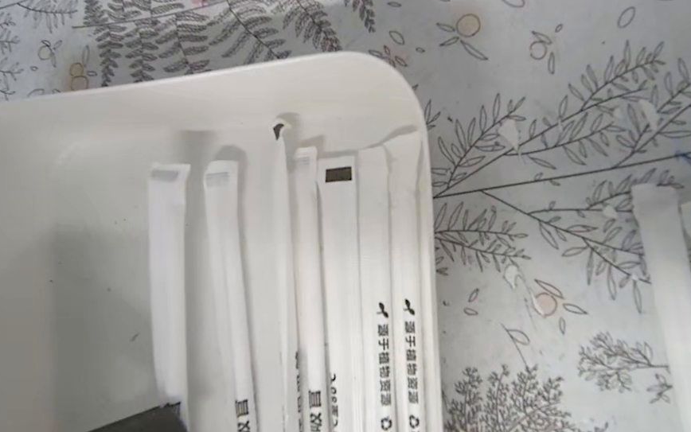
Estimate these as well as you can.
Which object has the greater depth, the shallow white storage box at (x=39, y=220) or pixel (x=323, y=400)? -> The shallow white storage box at (x=39, y=220).
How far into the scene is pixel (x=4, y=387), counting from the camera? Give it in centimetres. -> 22.7 cm.
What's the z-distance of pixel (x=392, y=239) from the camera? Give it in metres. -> 0.190 m.
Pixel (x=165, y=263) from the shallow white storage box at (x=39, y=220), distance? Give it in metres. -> 0.064 m.
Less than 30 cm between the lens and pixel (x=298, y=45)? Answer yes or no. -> Yes.
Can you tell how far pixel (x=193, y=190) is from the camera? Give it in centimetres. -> 22.0 cm.
